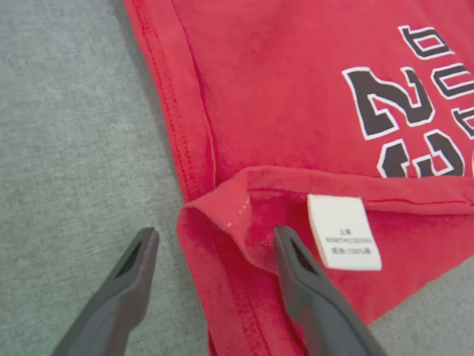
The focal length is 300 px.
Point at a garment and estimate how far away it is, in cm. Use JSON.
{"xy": [323, 79], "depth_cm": 16.6}
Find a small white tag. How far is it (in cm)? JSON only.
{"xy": [343, 234], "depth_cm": 11.7}
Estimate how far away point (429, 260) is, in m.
0.17
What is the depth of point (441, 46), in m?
0.22
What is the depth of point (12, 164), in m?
0.11
